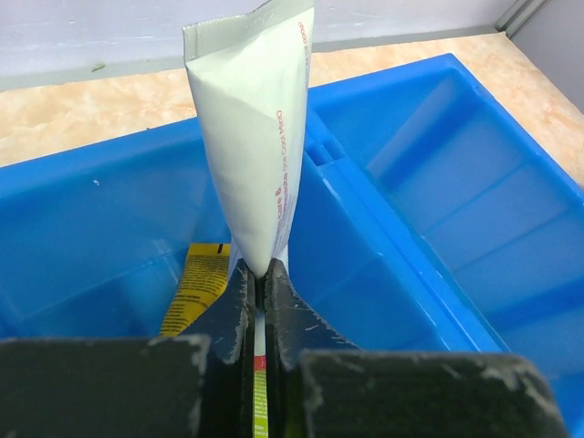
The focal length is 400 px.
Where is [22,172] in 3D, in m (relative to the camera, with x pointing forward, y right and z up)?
(0.129, -0.094, 0.016)

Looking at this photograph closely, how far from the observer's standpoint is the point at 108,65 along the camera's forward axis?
32.5cm

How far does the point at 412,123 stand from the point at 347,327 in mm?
174

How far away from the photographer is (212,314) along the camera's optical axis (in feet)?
0.302

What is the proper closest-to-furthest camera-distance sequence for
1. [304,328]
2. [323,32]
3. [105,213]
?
[304,328], [105,213], [323,32]

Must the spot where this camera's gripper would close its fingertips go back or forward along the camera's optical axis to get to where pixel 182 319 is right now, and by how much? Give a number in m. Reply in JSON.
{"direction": "forward", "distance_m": 0.049}

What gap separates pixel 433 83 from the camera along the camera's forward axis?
27.1 cm

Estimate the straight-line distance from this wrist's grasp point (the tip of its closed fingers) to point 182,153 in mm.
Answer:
64

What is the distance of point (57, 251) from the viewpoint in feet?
0.556

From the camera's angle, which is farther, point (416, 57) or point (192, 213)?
point (416, 57)

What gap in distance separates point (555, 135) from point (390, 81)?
0.389m

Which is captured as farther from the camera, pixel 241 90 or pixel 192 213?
pixel 192 213

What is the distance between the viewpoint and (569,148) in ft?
1.679

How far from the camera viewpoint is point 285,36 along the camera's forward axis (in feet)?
0.312

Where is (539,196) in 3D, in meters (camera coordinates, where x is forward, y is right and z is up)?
(0.268, 0.161, 0.015)

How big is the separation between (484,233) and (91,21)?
1.122 ft

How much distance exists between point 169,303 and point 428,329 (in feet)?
0.477

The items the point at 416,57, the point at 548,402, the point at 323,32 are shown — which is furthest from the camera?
the point at 416,57

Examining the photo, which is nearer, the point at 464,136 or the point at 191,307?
the point at 191,307

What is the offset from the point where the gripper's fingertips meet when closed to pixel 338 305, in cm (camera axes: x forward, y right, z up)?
(5.2, 3.5, -2.4)

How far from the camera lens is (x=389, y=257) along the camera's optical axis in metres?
0.167

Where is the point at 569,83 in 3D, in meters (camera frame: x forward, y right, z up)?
(0.644, 0.432, 0.211)

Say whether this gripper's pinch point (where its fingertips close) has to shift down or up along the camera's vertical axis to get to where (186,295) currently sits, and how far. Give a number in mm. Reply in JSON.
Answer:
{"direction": "down", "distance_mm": 22}

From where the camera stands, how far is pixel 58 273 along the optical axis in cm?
18.5

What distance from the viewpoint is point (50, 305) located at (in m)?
0.201

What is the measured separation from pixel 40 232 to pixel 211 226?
0.350 ft

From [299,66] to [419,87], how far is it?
0.186m
